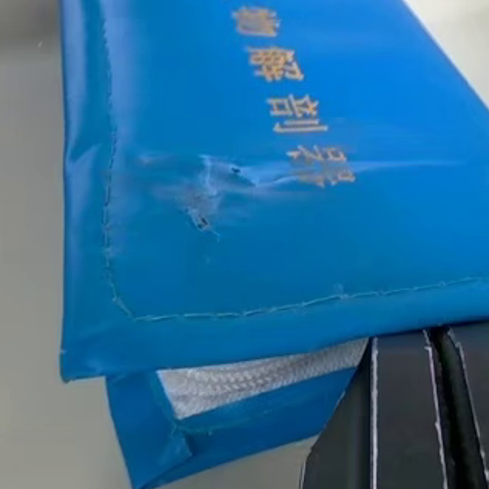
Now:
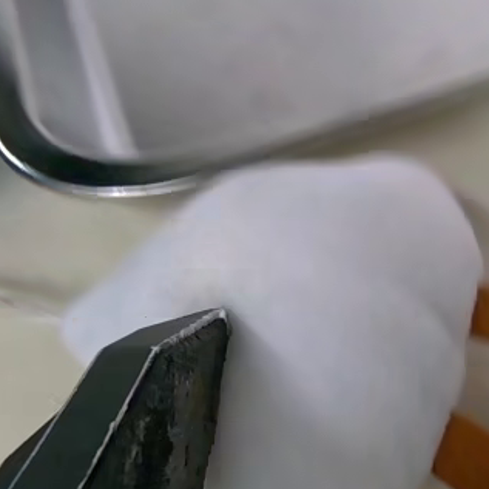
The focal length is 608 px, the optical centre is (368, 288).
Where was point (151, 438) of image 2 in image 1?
on the gripper
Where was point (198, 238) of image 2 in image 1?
out of view
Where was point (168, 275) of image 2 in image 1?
out of view
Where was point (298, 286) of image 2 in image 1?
out of view
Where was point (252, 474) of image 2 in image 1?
out of view
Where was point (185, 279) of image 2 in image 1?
out of view
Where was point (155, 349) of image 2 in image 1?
on the gripper
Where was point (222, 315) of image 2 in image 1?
out of view
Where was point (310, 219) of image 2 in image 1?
out of view
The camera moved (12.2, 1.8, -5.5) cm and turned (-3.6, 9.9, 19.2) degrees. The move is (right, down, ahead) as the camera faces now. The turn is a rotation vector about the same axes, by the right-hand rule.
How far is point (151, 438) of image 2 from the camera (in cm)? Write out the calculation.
In image 1: it moves with the camera, so can't triangulate
Estimated depth ≈ 6.8 cm
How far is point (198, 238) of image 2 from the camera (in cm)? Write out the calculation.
In image 1: out of view, so can't triangulate
Estimated depth ≈ 10.7 cm
